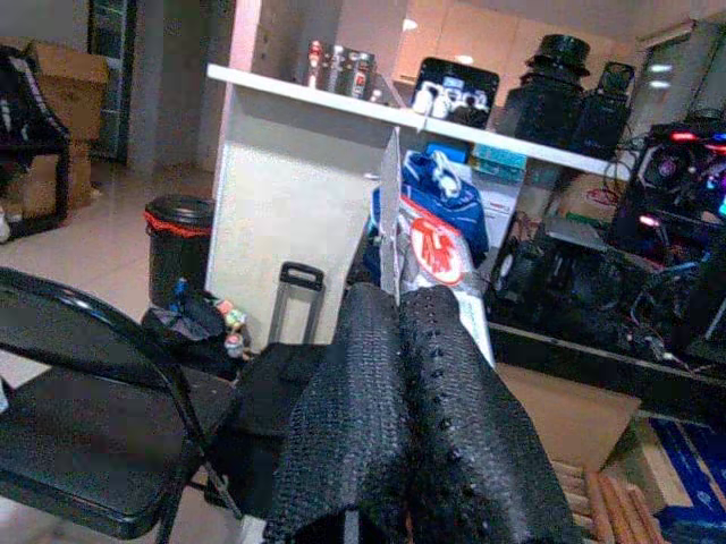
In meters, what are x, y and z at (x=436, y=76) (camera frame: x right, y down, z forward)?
(0.238, -0.612, 1.460)

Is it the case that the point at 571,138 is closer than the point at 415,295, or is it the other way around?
the point at 415,295

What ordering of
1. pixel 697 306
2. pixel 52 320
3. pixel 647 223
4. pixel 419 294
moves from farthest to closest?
pixel 647 223 > pixel 697 306 > pixel 52 320 > pixel 419 294

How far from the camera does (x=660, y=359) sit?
79.2cm

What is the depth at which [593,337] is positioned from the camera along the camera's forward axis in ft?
2.694

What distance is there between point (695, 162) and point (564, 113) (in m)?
0.308

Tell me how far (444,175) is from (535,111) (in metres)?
0.278

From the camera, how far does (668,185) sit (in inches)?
39.31

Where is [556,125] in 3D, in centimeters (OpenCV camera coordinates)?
(48.5, -35.5, 113.5)

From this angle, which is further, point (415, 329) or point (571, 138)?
point (571, 138)

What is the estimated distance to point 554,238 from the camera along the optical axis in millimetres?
937

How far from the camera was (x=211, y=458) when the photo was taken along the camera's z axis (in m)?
0.763

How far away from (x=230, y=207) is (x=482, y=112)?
83.0 cm

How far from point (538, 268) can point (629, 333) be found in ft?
0.642

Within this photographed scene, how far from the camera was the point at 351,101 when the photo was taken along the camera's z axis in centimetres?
119.4

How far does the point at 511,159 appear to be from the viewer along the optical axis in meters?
1.160

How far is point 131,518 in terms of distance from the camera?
635mm

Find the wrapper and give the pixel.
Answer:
[433,252]
